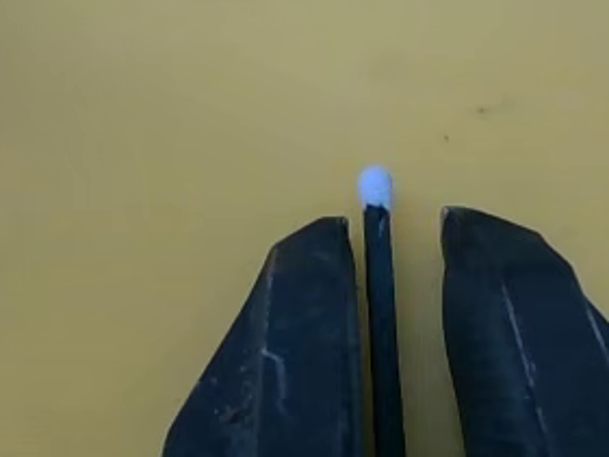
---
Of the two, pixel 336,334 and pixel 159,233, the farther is pixel 159,233.
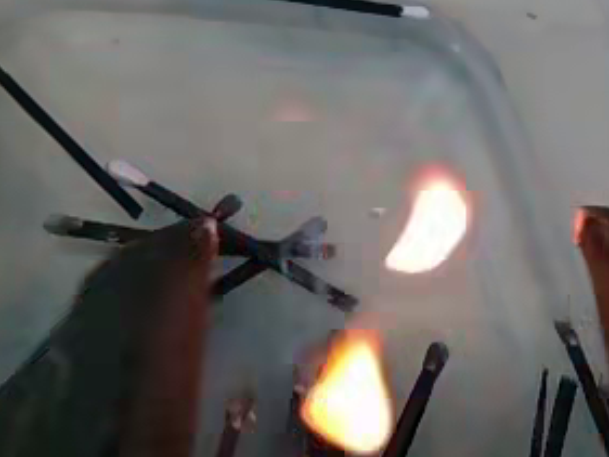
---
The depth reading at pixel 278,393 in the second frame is 17 centimetres.
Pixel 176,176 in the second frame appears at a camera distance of 18 centimetres.
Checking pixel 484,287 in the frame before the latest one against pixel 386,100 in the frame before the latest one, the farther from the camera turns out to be pixel 386,100 in the frame before the latest one.
